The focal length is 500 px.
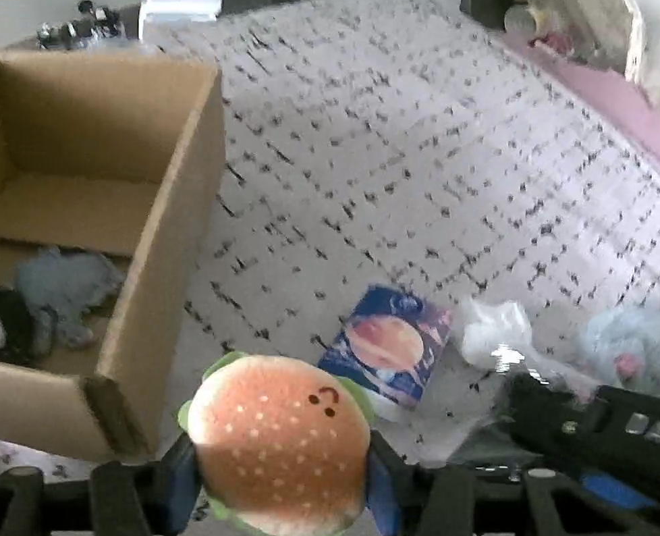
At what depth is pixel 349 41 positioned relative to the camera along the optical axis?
46.9 centimetres

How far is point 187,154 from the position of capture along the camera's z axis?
0.204 m

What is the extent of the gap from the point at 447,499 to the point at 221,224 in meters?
0.250

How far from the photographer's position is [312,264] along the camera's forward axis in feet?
0.979

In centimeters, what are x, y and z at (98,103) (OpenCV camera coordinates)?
(-13.4, -10.1, 26.4)

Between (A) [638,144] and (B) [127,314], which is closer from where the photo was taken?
(B) [127,314]

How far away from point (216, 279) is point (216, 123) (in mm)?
88

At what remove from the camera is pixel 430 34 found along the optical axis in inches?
20.34

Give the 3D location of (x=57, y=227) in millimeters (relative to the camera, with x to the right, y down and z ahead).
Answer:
(-162, -28, 270)

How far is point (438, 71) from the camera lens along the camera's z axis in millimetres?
472

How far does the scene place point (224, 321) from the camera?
0.264m

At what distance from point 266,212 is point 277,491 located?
22.8 centimetres

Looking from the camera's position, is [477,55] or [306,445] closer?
[306,445]

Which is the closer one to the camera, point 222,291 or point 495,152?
point 222,291

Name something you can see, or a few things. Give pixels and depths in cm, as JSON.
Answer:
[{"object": "planet", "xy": [387, 348], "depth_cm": 23.8}]

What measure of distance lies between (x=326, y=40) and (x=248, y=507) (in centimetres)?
45.2

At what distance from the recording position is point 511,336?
24.9cm

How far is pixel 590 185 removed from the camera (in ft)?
1.387
